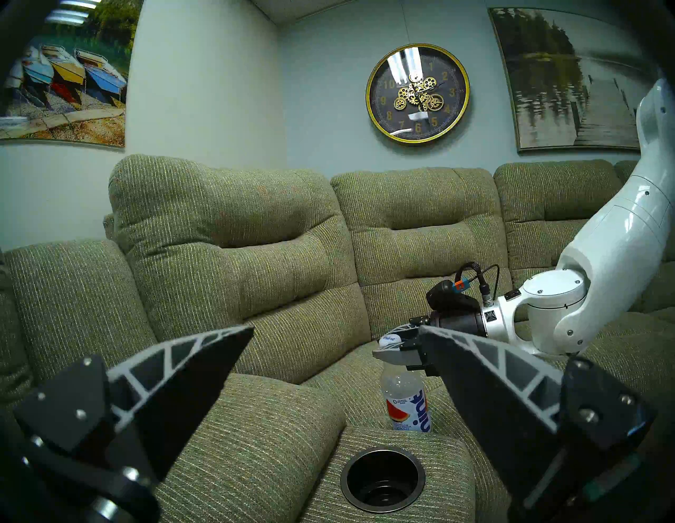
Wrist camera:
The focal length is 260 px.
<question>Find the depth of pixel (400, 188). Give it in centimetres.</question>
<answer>102.2 centimetres.</answer>
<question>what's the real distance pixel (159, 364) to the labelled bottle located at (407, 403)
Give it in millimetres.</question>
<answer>My estimate is 391 millimetres.</answer>
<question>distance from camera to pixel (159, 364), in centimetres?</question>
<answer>Its depth is about 6.7 centimetres.</answer>
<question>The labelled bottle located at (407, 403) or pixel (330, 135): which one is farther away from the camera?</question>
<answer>Pixel (330, 135).</answer>
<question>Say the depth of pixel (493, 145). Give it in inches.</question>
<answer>Looks like 50.6 inches.</answer>
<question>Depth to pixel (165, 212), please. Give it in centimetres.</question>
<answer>It's roughly 55.9 centimetres from the lens.</answer>
